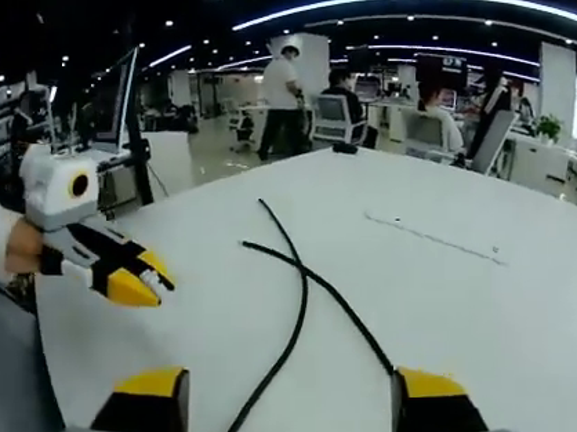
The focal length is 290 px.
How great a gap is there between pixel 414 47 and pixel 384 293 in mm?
6526

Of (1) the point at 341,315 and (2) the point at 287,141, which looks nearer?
(1) the point at 341,315

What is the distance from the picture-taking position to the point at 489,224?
50.0cm

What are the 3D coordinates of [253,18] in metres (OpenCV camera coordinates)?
(-0.654, -3.659, 4.429)

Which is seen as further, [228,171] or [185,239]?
[228,171]

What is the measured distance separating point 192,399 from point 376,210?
0.483 m

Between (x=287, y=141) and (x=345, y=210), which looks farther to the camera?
(x=287, y=141)

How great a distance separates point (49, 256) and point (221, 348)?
0.199m

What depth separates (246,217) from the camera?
566 mm

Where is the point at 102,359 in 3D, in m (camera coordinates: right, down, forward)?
(-0.211, 0.155, 0.247)

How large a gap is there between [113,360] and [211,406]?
0.431 ft

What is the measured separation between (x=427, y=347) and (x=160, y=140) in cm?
208.8

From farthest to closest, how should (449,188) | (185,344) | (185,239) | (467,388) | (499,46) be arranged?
1. (499,46)
2. (449,188)
3. (185,239)
4. (185,344)
5. (467,388)

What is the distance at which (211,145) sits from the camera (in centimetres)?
499.1

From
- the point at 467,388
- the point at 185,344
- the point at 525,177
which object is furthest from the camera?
the point at 525,177

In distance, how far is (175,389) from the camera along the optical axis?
81 millimetres

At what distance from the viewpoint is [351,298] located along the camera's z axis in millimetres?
337

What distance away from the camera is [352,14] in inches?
174.47

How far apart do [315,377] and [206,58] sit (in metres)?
6.588

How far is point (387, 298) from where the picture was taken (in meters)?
0.332

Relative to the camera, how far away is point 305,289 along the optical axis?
0.350 metres

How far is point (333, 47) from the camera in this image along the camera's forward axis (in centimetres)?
575.5

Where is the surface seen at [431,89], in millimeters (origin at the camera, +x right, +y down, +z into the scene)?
(1128, -1045, 1971)
